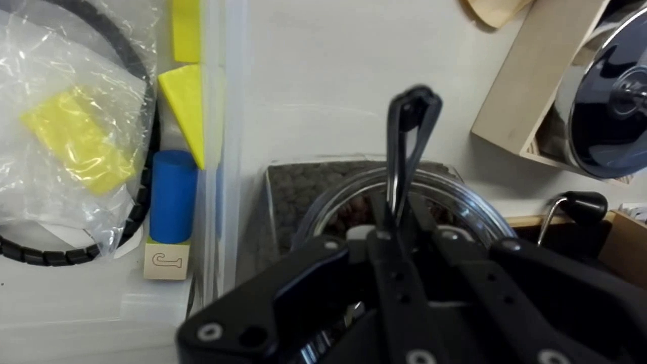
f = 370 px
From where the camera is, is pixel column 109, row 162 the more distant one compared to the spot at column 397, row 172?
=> yes
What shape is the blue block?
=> The blue block is a cylinder.
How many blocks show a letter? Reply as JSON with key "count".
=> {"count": 1}
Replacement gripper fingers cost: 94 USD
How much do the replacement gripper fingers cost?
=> 94 USD
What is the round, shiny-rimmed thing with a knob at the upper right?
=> It is a lid on a metal pot.
